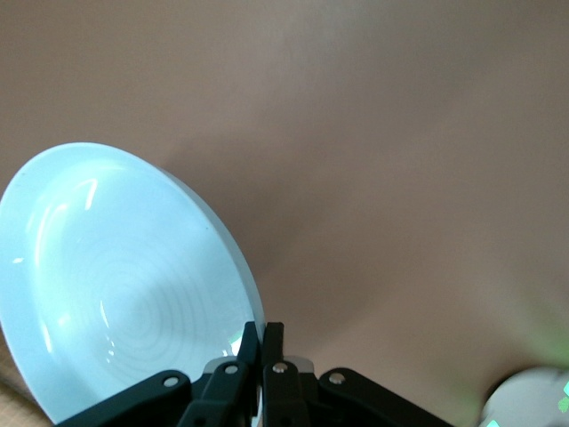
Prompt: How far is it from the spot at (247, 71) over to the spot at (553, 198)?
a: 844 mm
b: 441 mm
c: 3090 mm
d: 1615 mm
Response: b

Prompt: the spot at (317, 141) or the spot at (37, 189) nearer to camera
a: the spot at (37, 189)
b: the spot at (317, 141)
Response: a

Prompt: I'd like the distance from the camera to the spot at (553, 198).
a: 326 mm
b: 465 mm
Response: b

